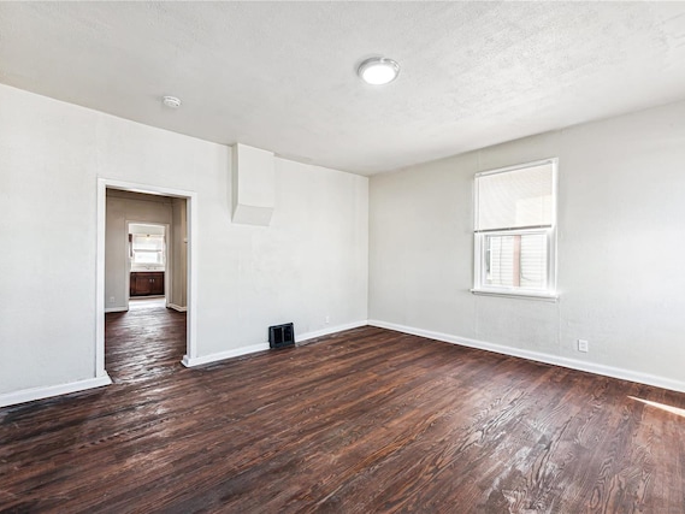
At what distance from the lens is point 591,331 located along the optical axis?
3358 mm

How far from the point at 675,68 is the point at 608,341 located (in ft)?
8.33

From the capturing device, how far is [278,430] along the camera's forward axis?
2.42 m

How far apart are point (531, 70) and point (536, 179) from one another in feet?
5.64

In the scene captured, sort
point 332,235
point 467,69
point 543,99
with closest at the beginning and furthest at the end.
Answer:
point 467,69, point 543,99, point 332,235

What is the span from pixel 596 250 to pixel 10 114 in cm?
576

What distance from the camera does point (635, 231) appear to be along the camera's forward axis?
3.08 m

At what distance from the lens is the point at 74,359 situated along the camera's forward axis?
3188 millimetres

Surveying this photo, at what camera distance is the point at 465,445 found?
2.14 m

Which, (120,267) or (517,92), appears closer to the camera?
(517,92)

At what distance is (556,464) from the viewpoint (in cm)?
193

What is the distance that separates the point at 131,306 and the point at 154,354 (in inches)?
193

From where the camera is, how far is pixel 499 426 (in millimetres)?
2370

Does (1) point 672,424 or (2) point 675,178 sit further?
(2) point 675,178

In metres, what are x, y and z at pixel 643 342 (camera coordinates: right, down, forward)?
(3.01, 0.86, 3.04)

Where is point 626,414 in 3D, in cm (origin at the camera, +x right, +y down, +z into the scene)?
(231, 128, 247)

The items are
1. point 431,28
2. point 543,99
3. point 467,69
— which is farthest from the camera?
point 543,99

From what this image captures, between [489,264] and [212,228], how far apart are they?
3.69 metres

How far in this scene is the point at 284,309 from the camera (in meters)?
4.80

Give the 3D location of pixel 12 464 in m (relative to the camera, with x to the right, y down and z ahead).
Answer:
(-2.04, 1.29, 2.08)

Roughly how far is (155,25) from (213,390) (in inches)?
117

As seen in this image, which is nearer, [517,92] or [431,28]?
[431,28]

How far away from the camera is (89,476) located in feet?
6.41
